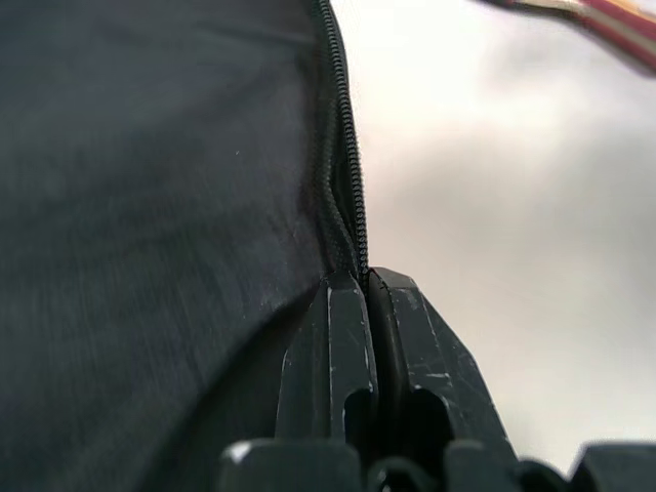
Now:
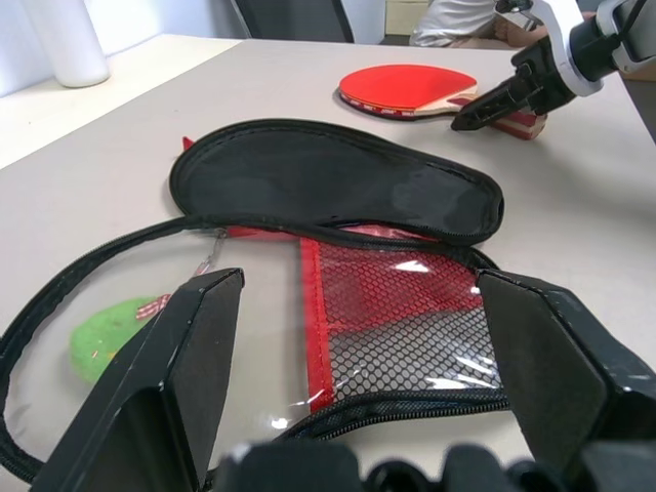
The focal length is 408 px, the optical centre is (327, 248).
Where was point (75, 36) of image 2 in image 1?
out of view
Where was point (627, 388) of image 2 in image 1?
on the gripper
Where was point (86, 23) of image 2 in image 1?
out of view
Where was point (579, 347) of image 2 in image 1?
on the gripper
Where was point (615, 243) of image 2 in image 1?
out of view
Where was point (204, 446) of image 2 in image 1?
on the gripper
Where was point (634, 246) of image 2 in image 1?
out of view
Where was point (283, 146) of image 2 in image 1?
out of view
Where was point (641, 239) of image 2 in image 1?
out of view
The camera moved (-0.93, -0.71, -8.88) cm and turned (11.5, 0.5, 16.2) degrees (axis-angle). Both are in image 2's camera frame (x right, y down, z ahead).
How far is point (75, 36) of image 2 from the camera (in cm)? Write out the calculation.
Match in image 1: out of view, so can't triangulate
Estimated depth ≈ 59.7 cm
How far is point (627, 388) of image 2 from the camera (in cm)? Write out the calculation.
Match in image 1: it moves with the camera, so can't triangulate
Estimated depth ≈ 5.8 cm
